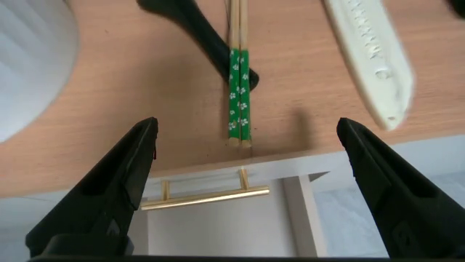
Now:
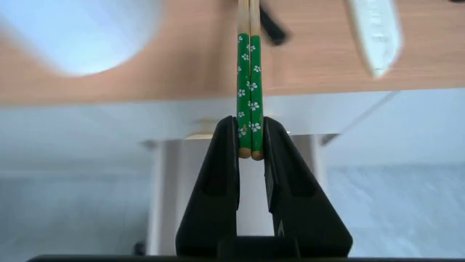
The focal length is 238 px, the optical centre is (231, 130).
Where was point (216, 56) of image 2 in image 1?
[162, 115]
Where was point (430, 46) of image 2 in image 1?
[446, 78]
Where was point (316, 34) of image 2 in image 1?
[300, 72]
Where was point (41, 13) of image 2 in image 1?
out of view
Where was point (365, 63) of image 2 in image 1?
[370, 109]
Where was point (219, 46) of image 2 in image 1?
[167, 100]
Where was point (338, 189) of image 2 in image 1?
[330, 214]
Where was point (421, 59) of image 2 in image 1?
[438, 96]
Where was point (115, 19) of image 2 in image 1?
out of view
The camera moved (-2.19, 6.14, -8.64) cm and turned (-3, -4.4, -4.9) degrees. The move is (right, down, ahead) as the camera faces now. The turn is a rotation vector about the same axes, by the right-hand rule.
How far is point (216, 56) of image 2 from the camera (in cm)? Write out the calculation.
In image 1: (162, 115)
Lens distortion: small
With the camera's turn undone = (162, 115) rotated by (3, 4.4, 4.9) degrees = (183, 98)
Disparity in y = 98 - 56 = 42 px
Pixels from centre = 98 - 130 = -32 px
Depth = (focal length × move down - pixels from centre × move ahead) / disparity = (238 × 6.14 - (-32) × (-8.64)) / 42 = (1461.32 - 276.48) / 42 = 1184.84 / 42 = 28.2 cm
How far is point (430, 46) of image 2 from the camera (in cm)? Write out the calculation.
In image 1: (446, 78)
Lens distortion: small
With the camera's turn undone = (446, 78) rotated by (3, 4.4, 4.9) degrees = (489, 81)
Disparity in x = 489 - 430 = 59 px
Pixels from centre = 489 - 231 = 258 px
Depth = (focal length × move right - pixels from centre × move ahead) / disparity = (238 × (-2.19) - 258 × (-8.64)) / 59 = (-521.22 - (-2229.12)) / 59 = 1707.9 / 59 = 28.9 cm
